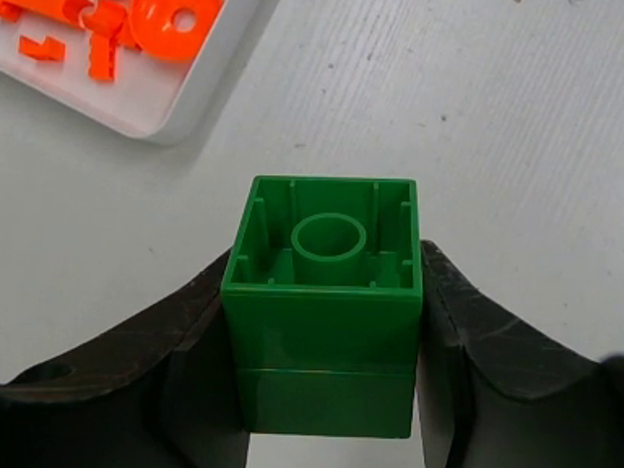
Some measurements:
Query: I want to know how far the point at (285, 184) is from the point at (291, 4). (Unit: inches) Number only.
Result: 8.5
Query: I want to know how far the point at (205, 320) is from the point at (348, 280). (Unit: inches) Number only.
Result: 1.2
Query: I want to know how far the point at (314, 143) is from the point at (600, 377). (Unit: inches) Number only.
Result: 11.4
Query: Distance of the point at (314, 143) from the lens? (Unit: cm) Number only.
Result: 32.0
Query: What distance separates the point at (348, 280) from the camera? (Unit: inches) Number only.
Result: 4.6
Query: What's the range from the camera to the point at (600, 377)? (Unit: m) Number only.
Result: 0.036
